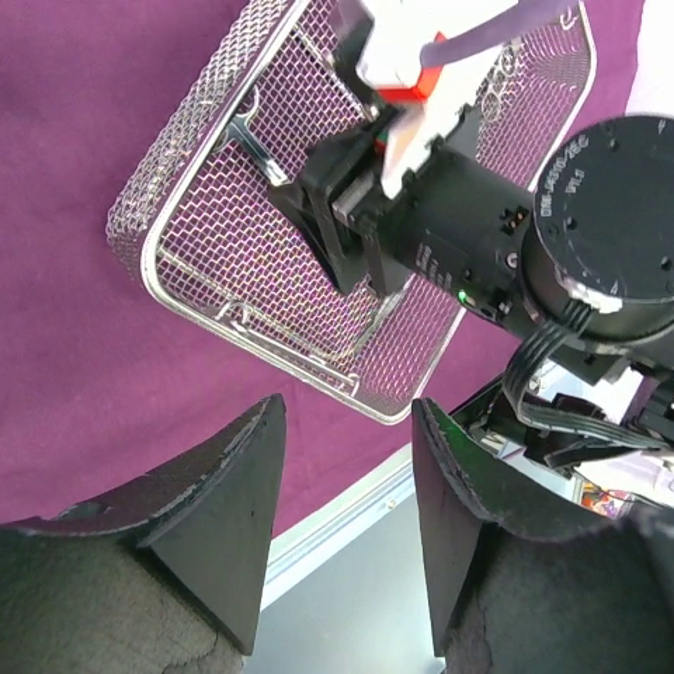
> What's the straight-line gap from fingertip to the cloth seen at column 68, row 385 (millimeters)? Leave out the unit.
221
